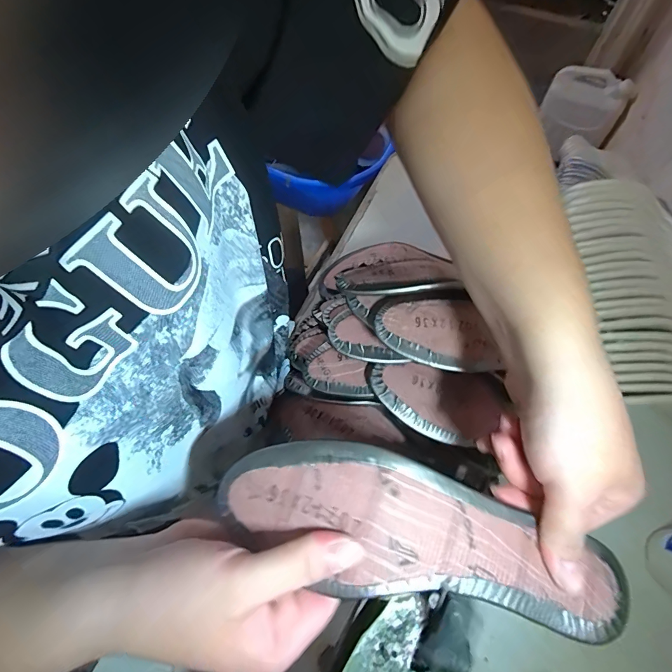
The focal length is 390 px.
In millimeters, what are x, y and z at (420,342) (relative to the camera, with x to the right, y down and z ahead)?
(68, 5, 314)

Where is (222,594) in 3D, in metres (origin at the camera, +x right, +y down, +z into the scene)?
(-0.051, 0.116, 0.175)

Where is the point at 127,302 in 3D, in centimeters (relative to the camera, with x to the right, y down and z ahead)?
(-9.8, -1.6, 18.4)

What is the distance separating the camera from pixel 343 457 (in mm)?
216

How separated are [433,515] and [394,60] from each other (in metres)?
0.25

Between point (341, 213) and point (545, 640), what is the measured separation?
25.56 inches

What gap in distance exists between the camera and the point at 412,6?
21.7 cm

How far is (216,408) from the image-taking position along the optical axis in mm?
287

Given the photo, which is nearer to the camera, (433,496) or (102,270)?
(102,270)

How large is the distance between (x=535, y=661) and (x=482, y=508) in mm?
239

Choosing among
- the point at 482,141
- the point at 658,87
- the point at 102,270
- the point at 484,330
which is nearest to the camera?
the point at 102,270

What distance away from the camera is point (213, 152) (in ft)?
0.71

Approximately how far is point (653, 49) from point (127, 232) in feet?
5.75

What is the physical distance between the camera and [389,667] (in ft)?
0.63

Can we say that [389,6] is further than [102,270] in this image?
Yes

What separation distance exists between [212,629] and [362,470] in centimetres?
9.7

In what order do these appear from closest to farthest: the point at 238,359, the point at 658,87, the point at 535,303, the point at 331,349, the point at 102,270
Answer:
the point at 102,270
the point at 535,303
the point at 238,359
the point at 331,349
the point at 658,87

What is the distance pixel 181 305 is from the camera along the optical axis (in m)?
0.20

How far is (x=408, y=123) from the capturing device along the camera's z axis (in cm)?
24.2

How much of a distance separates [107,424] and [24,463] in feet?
0.12

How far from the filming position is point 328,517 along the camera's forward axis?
8.20 inches

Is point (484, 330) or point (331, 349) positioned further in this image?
point (331, 349)

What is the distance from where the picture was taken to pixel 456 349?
1.022 feet
